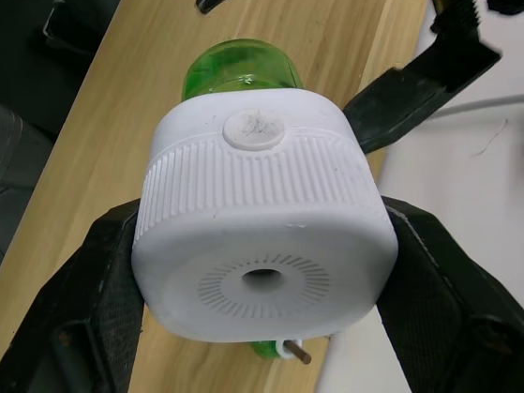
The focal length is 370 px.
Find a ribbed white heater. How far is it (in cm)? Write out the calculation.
Position in the image: (266, 242)
Opposite edges: (138, 221), (384, 209)
Span in the image = √((384 − 138)² + (221 − 209)²) = 246 px
True span ≈ 4.9 cm
Depth = focal length × true span / span in the image = 370 × 4.9 / 246 = 7.4 cm
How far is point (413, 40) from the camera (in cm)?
40.2
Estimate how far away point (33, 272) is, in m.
0.26
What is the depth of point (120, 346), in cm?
6.7
